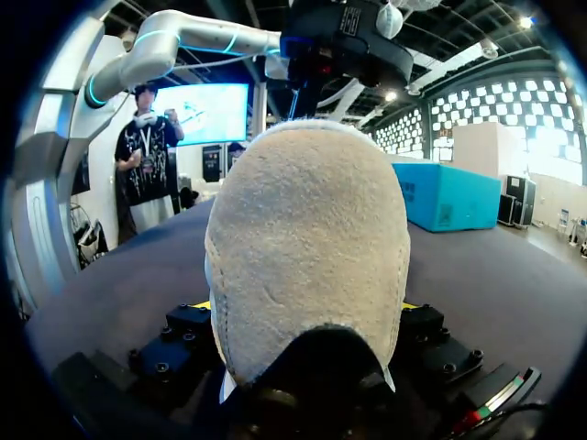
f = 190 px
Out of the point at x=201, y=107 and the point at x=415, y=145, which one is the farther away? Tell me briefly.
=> Looks like the point at x=415, y=145.
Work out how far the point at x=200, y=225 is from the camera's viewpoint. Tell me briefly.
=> Approximately 0.39 metres.
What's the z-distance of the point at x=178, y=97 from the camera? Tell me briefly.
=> I'd estimate 1.28 metres.
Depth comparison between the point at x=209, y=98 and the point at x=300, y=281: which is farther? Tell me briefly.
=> The point at x=209, y=98, I'd say.
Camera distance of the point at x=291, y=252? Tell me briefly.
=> It's about 0.05 metres away.
